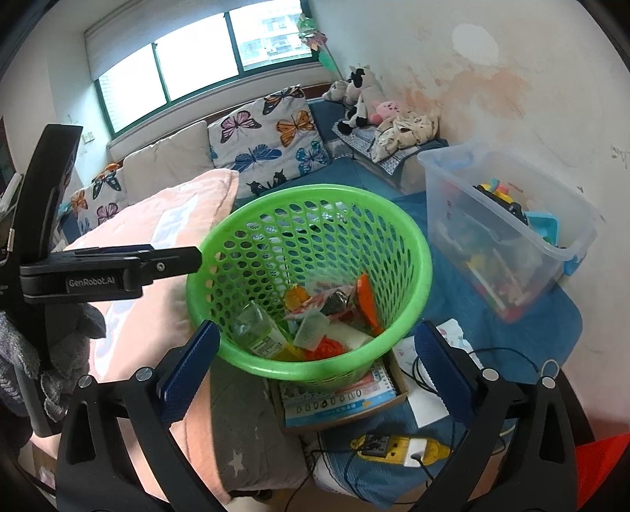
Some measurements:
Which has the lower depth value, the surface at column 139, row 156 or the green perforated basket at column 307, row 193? I'd say the green perforated basket at column 307, row 193.
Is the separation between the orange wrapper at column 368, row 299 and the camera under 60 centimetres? Yes.
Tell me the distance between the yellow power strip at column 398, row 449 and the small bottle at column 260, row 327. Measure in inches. 12.1 inches or so.
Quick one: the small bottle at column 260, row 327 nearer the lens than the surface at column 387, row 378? Yes.
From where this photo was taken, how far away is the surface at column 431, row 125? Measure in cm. Estimated at 76.3 centimetres.
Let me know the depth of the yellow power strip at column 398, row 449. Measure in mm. Depth: 281 millimetres.
